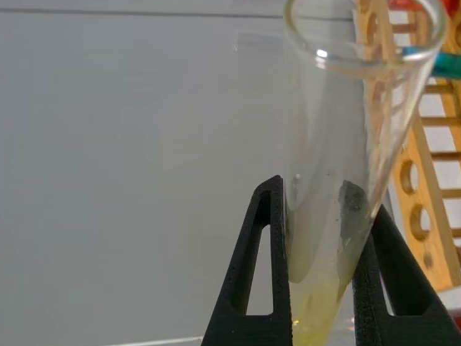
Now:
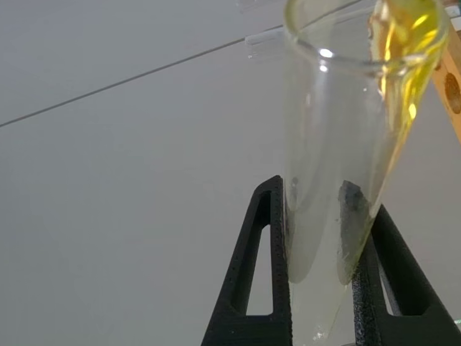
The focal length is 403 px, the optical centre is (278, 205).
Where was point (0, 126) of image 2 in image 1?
out of view
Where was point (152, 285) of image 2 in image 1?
[36, 244]
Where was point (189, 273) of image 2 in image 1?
[83, 239]
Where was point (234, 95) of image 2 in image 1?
[168, 68]
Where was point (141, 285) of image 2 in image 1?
[21, 241]
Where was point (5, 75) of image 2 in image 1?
out of view
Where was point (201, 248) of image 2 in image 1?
[102, 215]
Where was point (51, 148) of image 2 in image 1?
out of view
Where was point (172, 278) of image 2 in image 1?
[61, 241]
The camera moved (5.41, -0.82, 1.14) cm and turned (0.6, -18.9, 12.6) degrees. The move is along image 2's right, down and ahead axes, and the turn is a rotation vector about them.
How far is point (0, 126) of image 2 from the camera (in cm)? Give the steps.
Same point in image 1: out of view, so can't triangulate
Depth by eye ≈ 58.4 cm
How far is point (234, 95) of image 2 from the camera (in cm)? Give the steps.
Same point in image 1: (168, 68)
Lens distortion: small
Corrected for the turn = (168, 68) rotated by (-0.6, 18.9, -12.6) degrees = (277, 90)
Shift in x = 277 − 234 = 43 px
Pixels from centre = 277 − 278 = -1 px
Depth = (focal length × move right − pixels from centre × move ahead) / shift = (403 × 5.41 − (-1) × 1.14) / 43 = (2180.23 − (-1.14)) / 43 = 2181.37 / 43 = 50.7 cm
